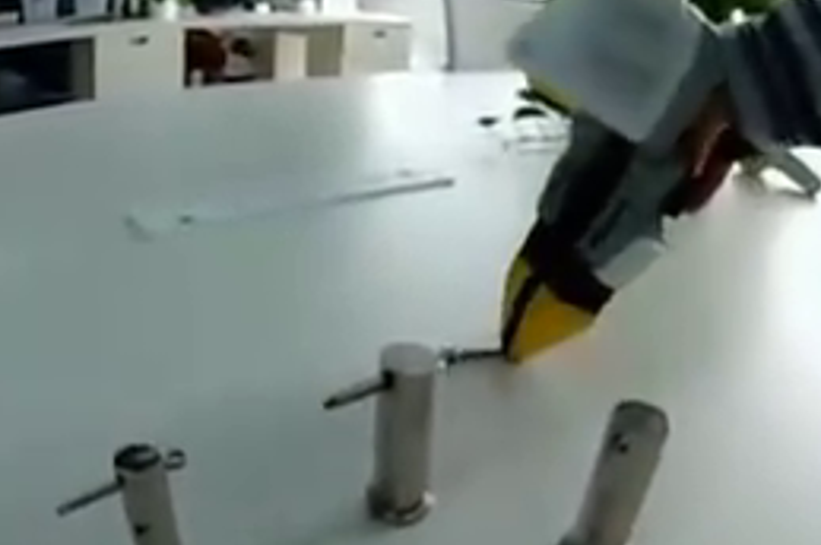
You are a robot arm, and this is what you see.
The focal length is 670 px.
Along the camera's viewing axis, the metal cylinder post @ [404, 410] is 8.4 inches out.
